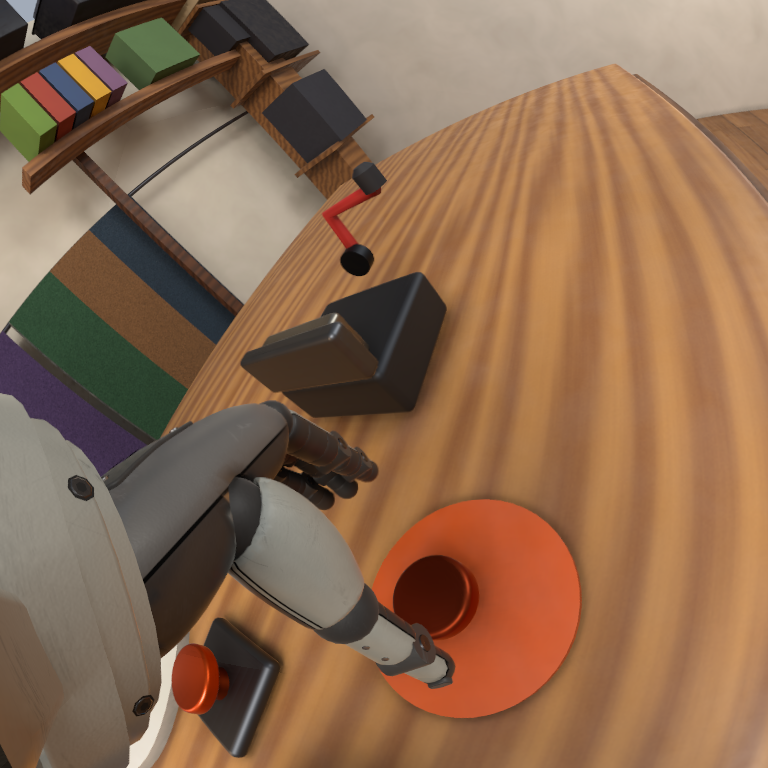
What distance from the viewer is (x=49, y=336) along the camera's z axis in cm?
100.3

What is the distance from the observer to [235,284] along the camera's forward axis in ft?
5.987

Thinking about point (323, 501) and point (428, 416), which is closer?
point (323, 501)

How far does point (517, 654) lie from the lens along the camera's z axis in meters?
0.156

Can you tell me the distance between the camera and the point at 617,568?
0.162 metres

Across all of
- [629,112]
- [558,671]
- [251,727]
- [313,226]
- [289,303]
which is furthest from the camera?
[313,226]

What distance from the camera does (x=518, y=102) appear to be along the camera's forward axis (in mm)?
819

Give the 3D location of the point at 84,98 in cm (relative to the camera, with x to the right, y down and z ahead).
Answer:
(-109.1, -104.0, 76.6)

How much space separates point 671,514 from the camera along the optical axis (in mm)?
159

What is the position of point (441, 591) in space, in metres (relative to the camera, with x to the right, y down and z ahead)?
(0.029, 0.106, 0.171)

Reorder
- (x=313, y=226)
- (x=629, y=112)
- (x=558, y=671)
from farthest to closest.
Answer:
(x=313, y=226), (x=629, y=112), (x=558, y=671)

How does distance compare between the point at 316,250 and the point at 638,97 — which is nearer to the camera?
the point at 638,97

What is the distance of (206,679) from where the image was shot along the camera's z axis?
210 mm

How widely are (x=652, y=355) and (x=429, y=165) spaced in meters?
0.811

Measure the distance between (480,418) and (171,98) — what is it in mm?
2438

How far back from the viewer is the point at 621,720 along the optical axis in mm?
106

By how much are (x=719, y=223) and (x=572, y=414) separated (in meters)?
0.251

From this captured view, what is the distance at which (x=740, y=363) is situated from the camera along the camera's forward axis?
170 millimetres

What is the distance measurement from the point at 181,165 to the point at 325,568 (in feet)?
7.238

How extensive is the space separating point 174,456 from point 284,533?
27mm

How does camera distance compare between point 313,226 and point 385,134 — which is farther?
point 385,134

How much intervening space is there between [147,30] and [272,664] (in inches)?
86.47

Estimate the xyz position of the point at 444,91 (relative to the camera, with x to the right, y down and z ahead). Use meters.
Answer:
(0.434, -2.098, 2.103)
